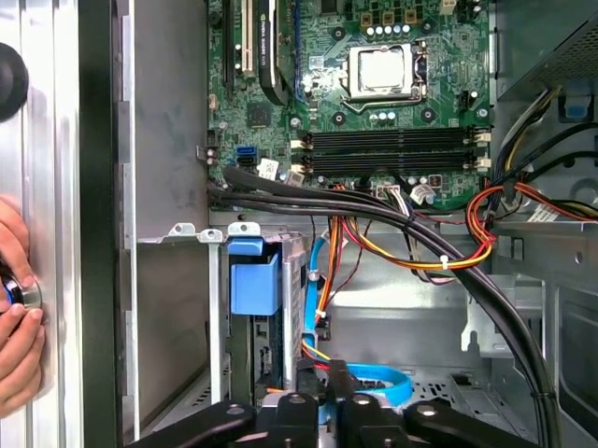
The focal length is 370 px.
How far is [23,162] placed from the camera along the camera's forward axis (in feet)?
1.289

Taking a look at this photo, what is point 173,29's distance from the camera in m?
0.285

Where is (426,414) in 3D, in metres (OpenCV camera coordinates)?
(0.036, 0.052, 0.103)

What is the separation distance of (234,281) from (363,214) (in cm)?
11.3

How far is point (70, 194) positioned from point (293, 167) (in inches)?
9.76

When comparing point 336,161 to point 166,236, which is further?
point 336,161

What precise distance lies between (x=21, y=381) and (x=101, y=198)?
0.298 m

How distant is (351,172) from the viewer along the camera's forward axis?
319mm

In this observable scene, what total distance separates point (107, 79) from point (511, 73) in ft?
0.939

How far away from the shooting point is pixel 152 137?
0.837 ft

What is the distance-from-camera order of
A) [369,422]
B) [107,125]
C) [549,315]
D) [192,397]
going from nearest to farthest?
1. [369,422]
2. [107,125]
3. [549,315]
4. [192,397]

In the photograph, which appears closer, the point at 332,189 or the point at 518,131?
the point at 332,189

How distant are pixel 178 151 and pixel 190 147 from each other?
2.0cm

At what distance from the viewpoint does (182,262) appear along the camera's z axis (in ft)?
0.988

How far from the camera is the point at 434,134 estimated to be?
0.310 m

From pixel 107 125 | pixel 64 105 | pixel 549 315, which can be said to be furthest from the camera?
pixel 64 105

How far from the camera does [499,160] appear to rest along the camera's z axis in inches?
11.80

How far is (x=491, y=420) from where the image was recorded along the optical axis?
0.855 ft

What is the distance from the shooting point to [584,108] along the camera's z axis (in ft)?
0.997

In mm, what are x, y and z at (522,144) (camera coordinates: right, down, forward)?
(185, -70, 303)

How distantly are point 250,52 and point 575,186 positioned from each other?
299 millimetres

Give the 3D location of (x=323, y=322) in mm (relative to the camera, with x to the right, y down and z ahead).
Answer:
(19, 74, 292)

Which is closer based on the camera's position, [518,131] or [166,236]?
[166,236]
